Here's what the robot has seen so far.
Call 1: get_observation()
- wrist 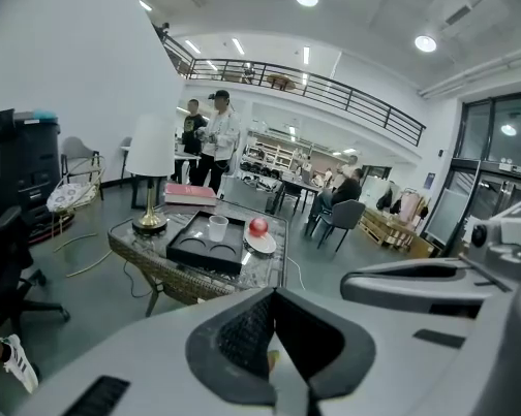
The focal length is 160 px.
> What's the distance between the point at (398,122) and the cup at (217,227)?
roughly 5.6 m
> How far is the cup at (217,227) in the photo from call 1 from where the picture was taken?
It's 0.5 m away.
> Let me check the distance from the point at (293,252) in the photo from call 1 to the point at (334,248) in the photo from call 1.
approx 0.8 m
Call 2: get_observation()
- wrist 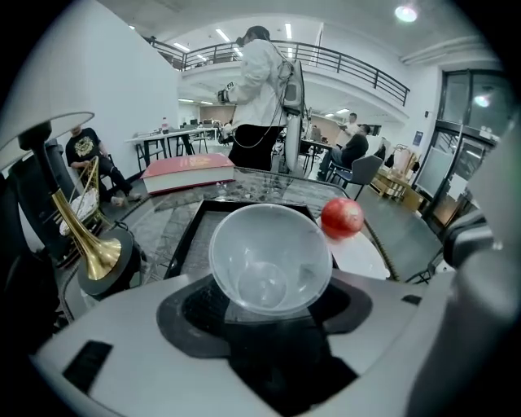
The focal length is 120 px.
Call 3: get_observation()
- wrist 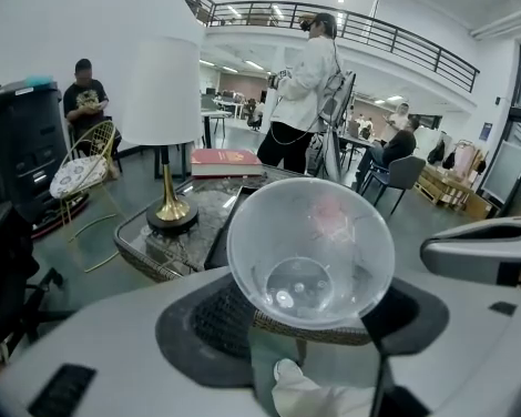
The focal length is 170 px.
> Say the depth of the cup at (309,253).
Around 0.1 m.
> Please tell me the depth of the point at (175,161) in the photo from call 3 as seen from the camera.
That's 2.2 m.
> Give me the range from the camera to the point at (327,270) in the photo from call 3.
Maybe 0.1 m.
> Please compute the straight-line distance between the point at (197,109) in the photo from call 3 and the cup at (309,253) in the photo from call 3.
~0.3 m
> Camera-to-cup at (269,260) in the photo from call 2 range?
Estimated at 0.1 m.
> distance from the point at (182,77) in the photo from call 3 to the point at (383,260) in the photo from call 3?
roughly 0.3 m
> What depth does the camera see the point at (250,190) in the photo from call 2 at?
The camera is 0.4 m from the point at (250,190) in the photo from call 2.
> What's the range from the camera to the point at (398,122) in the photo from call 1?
Around 3.3 m.
